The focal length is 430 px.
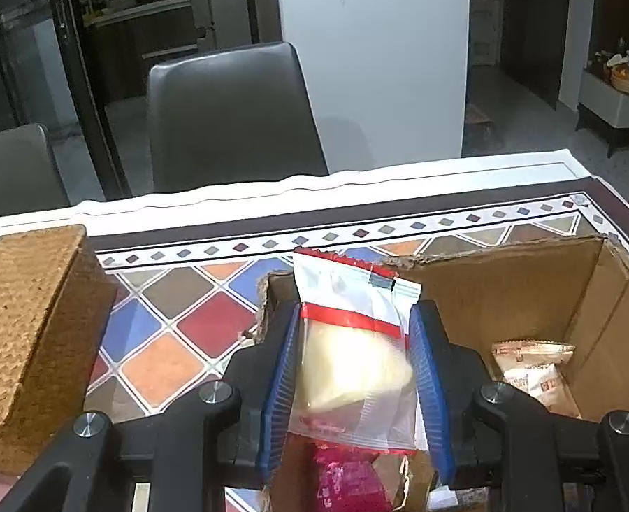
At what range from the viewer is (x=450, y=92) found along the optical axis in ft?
4.340

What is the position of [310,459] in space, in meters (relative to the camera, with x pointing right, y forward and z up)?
(-0.005, 0.291, -0.149)

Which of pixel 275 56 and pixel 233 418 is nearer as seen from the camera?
pixel 233 418

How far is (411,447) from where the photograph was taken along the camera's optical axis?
0.369ft

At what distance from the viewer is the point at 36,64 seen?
1.252m

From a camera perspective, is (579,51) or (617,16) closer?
(617,16)

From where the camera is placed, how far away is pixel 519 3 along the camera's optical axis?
258.2 centimetres

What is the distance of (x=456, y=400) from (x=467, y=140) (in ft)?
6.172

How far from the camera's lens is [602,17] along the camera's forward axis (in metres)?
1.720

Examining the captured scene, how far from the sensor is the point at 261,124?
0.952 metres

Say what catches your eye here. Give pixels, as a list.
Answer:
- clear snack packet (352, 344)

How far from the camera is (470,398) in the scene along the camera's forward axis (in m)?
0.080

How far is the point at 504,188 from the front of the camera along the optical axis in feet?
1.826

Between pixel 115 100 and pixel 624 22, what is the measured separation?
3.757 m

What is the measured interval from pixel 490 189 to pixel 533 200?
0.209ft

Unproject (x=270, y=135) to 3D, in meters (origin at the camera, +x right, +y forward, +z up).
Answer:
(-0.104, 0.962, 0.275)

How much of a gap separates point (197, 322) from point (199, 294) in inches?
1.67

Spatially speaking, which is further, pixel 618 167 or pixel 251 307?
pixel 618 167
